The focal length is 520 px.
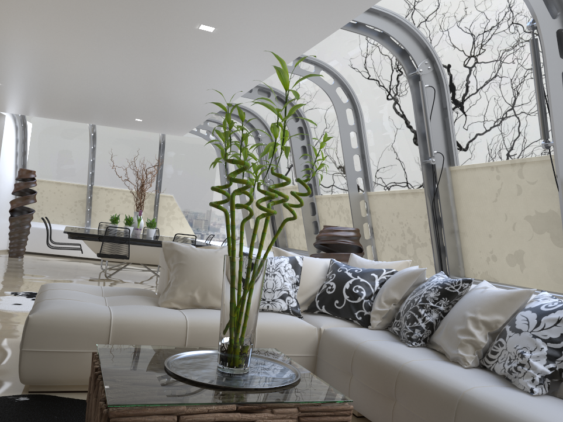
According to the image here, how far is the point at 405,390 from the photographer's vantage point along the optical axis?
8.63 ft

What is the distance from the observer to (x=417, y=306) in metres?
3.20

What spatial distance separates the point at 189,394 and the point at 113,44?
465 centimetres

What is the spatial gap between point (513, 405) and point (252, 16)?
11.9 ft

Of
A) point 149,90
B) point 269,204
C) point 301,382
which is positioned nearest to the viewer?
point 301,382

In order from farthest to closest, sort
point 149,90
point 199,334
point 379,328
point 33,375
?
point 149,90 > point 379,328 > point 199,334 > point 33,375

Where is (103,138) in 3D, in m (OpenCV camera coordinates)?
(-4.10, -1.66, 11.95)

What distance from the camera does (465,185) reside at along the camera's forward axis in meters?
5.00

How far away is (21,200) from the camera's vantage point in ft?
34.4

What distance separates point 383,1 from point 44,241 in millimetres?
9828

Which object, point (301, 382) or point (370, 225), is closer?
point (301, 382)

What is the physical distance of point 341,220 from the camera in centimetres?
744

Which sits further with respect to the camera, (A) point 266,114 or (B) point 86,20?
(A) point 266,114

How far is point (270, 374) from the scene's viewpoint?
7.74ft

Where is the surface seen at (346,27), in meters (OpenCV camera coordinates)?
(0.60, -1.71, 4.85)

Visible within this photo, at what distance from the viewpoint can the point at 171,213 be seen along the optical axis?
41.0 ft

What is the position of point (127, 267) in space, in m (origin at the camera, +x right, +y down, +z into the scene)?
(-3.29, 1.22, 11.08)

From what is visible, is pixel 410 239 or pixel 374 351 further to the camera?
pixel 410 239

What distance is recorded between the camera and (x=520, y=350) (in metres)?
2.41

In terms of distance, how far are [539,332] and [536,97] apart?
6.98ft

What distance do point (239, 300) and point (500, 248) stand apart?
128 inches

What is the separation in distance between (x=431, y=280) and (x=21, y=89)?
293 inches

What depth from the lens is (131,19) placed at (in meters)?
4.85
